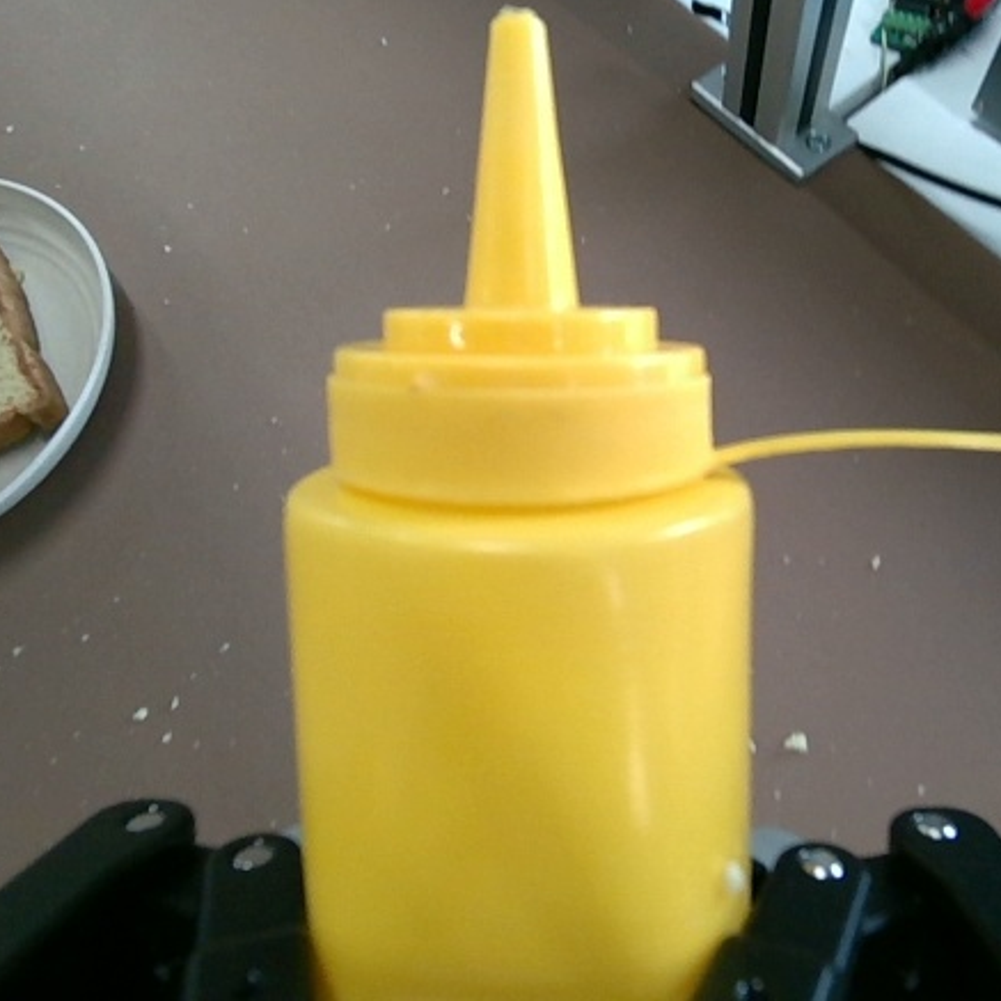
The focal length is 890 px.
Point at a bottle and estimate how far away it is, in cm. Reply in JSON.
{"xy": [516, 544], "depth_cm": 7.7}
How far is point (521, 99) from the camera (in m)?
0.091
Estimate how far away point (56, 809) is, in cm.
32.3
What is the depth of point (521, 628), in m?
0.078
